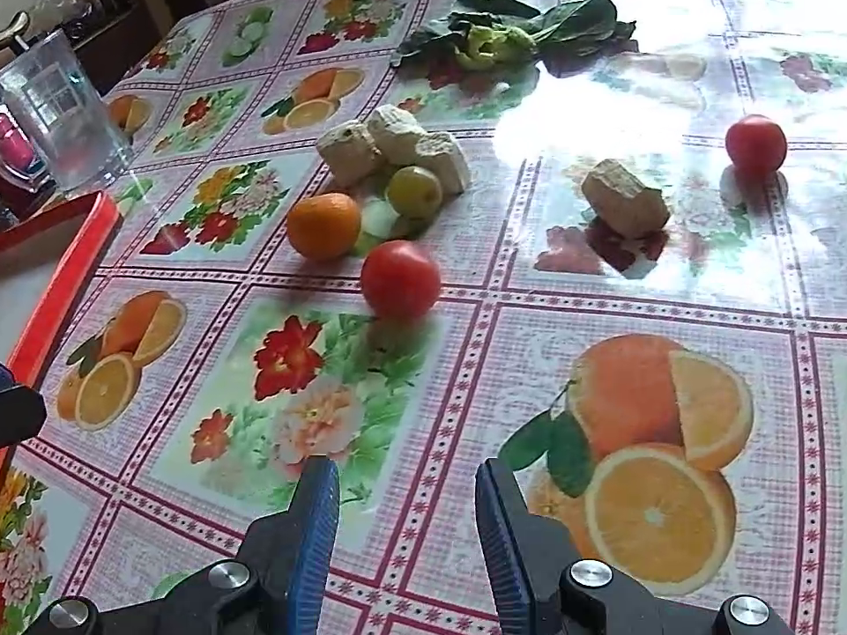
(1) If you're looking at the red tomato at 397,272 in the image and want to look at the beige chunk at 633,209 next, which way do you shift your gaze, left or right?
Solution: Right
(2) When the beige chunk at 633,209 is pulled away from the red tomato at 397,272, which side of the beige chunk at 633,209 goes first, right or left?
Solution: Right
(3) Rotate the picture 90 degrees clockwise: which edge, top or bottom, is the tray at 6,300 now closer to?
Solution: Top
